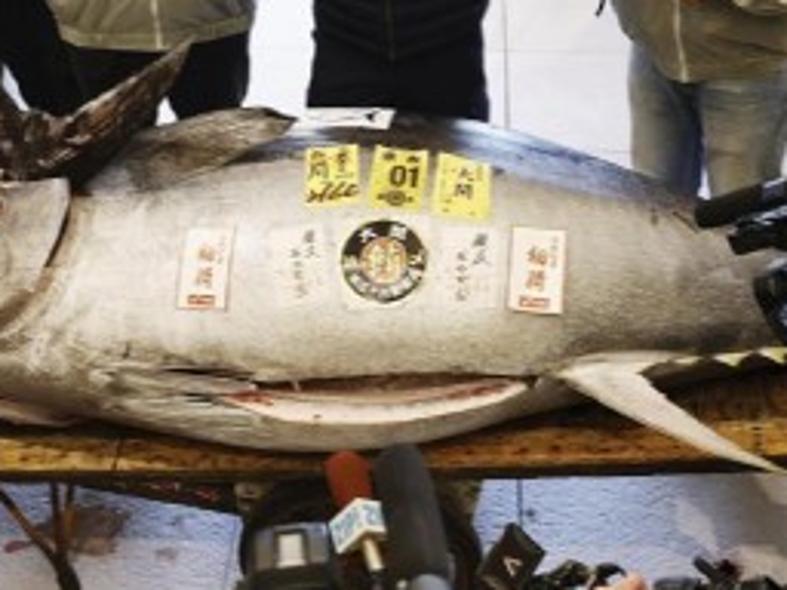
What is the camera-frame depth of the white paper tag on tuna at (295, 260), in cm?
246.5
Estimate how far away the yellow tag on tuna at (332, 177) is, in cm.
254.1
